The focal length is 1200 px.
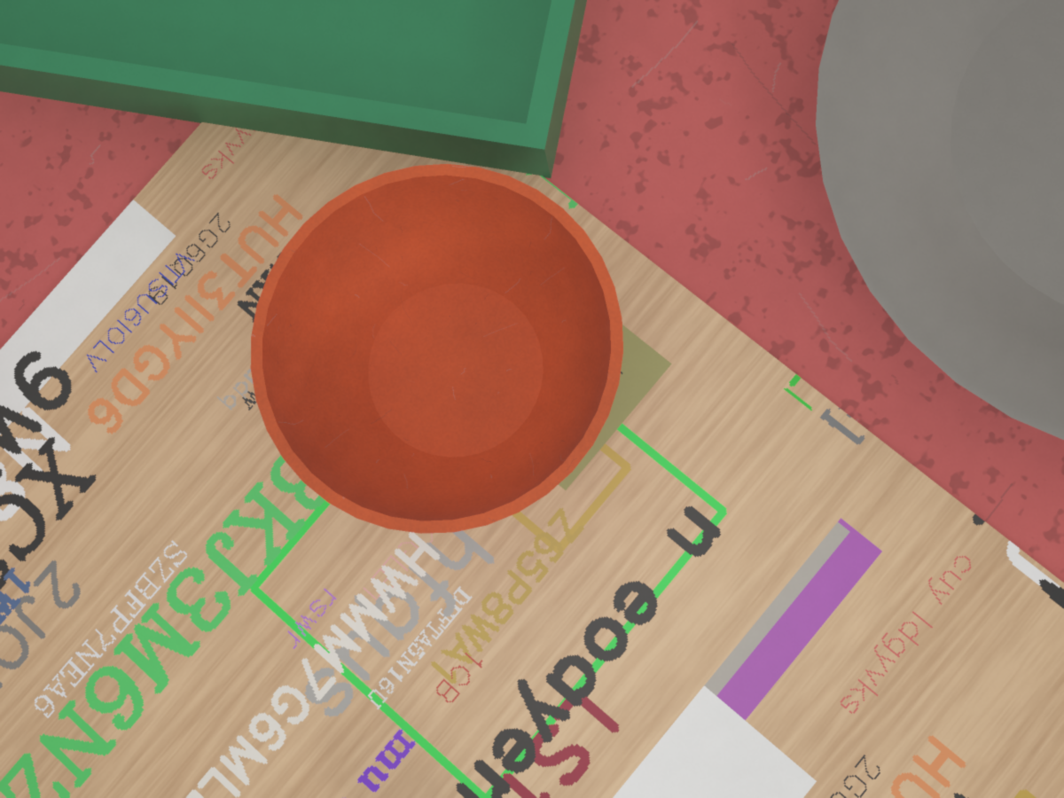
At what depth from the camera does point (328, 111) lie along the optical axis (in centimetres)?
32.4

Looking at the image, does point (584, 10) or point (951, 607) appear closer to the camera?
point (951, 607)

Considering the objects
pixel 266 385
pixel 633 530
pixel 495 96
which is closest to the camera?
pixel 266 385

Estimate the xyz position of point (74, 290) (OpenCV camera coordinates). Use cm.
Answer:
(-13.2, -3.1, 34.5)

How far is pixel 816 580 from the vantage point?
313 mm

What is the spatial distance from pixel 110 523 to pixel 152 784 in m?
0.071

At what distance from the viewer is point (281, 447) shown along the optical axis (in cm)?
29.4

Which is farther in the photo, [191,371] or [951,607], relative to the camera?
[191,371]

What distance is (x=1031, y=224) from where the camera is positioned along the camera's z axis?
320 millimetres

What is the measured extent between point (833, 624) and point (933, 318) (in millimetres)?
83

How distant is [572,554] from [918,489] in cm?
9.2

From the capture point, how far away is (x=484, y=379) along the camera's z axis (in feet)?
1.068

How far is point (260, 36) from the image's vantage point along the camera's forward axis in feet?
1.150

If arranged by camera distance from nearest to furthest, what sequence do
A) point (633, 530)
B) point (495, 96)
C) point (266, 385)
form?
point (266, 385), point (633, 530), point (495, 96)

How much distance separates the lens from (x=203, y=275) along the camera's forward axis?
34.2cm

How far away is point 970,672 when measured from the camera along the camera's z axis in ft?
1.003

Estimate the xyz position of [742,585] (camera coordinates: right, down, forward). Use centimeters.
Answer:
(5.5, 4.9, 31.4)

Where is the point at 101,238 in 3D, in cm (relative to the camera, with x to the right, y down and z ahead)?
(-12.5, -4.7, 34.7)

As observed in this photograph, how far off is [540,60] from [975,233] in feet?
0.411

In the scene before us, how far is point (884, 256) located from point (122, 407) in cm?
21.2

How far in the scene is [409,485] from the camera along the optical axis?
31.3cm

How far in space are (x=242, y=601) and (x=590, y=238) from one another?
13.8cm
